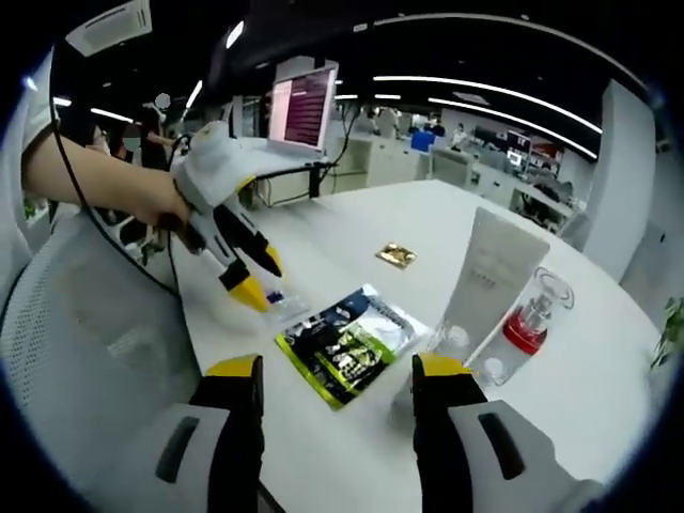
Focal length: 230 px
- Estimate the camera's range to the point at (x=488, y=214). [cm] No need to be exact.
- 13 cm
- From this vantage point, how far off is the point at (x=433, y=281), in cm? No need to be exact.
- 37 cm
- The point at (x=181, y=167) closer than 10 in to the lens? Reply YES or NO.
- YES
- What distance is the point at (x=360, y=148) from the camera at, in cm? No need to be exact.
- 335 cm
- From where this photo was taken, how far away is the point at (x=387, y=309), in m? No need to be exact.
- 0.30 m
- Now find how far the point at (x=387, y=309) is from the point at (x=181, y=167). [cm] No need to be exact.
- 31 cm
